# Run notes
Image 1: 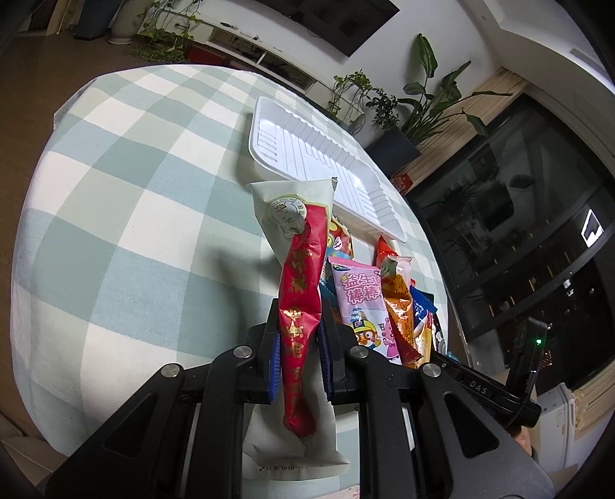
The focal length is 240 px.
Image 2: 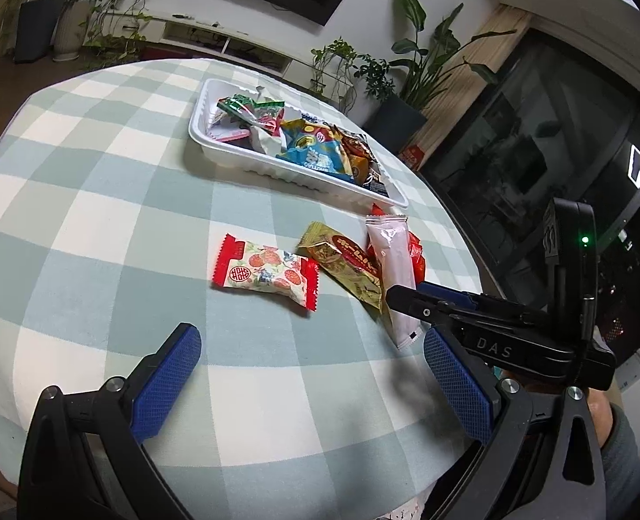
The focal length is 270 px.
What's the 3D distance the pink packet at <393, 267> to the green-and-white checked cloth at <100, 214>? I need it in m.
~0.221 metres.
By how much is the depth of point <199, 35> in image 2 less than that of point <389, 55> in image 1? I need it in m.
0.257 metres.
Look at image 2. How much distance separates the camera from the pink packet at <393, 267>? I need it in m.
~0.212 metres.
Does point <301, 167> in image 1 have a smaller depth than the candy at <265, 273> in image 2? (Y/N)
N.
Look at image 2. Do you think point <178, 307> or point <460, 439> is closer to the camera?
Point <178, 307>.
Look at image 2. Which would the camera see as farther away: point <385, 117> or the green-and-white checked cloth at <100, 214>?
Point <385, 117>.
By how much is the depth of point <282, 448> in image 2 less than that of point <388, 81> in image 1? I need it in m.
1.735 metres.
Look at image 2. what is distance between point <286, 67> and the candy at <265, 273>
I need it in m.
~2.045 metres.
